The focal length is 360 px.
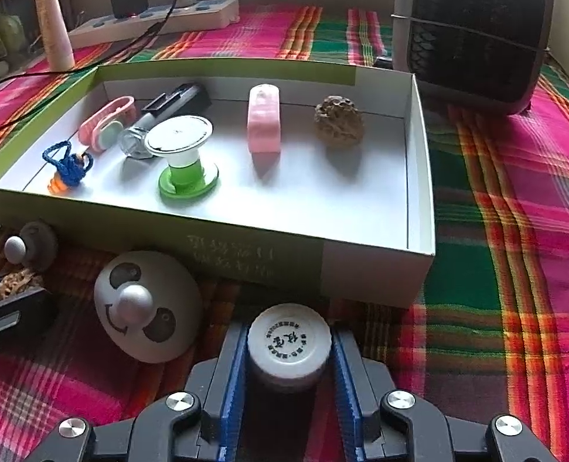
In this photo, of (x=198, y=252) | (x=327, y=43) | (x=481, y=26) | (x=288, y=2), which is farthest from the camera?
(x=288, y=2)

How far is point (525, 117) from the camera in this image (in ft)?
0.800

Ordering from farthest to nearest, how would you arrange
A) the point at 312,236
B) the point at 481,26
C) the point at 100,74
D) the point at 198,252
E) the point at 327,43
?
the point at 327,43 > the point at 100,74 > the point at 481,26 > the point at 198,252 > the point at 312,236

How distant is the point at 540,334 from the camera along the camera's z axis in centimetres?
12.3

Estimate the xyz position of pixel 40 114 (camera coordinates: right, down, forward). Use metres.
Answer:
(-0.166, -0.081, 0.196)

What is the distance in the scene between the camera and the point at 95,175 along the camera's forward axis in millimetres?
199

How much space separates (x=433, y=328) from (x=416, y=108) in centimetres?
11.6

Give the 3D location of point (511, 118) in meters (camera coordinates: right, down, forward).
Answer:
(0.182, -0.092, 0.239)

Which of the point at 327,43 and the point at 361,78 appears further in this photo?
the point at 327,43

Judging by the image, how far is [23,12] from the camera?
0.383m

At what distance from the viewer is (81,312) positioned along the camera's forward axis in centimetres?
13.9

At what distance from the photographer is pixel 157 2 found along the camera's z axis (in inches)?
19.93

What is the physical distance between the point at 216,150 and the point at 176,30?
289 millimetres

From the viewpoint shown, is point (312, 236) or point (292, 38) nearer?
point (312, 236)

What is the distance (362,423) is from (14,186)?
23.4 centimetres

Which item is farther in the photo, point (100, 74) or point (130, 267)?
point (100, 74)

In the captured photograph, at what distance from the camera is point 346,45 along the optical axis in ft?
1.091

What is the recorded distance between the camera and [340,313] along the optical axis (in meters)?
0.137

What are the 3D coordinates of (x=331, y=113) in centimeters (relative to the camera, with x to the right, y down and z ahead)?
(2.6, -6.3, 18.7)

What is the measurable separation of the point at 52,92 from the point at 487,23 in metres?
0.404

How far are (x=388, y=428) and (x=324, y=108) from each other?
165 mm

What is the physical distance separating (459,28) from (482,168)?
0.329ft

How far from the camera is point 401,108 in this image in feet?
0.720
